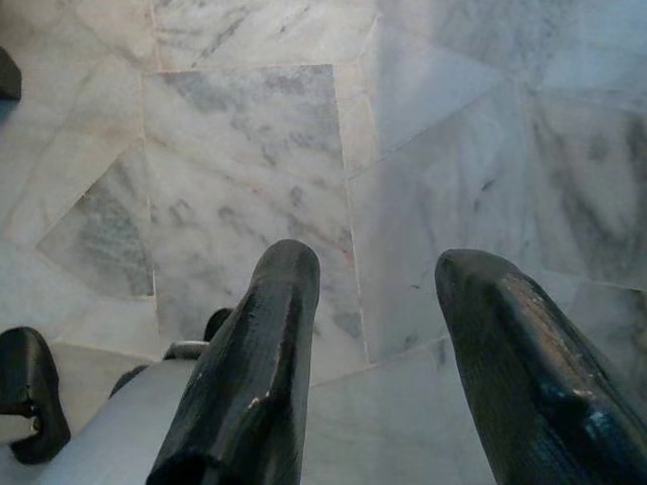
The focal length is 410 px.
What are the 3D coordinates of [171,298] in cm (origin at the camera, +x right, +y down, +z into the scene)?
(-23.7, 9.4, 63.1)

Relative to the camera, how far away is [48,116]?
0.639 metres

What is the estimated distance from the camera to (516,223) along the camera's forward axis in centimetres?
68.9

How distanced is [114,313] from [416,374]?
18.92 inches

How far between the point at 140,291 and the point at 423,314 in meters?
0.448

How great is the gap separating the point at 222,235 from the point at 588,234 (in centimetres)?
62.0

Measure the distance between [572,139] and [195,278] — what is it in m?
0.685

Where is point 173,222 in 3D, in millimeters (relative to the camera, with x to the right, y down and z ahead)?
(-238, -24, 642)

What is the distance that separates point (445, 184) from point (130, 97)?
53.2cm

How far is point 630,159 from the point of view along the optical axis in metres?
0.722

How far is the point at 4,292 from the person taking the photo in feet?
2.001

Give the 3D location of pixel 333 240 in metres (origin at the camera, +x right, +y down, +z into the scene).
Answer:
(0.015, 0.005, 0.659)

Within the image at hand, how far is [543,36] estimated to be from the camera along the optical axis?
28.54 inches

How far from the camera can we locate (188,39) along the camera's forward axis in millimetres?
667

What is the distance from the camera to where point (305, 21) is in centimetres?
68.4

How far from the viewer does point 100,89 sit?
649mm

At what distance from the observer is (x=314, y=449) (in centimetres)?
63.4

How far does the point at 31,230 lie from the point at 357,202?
1.663 feet
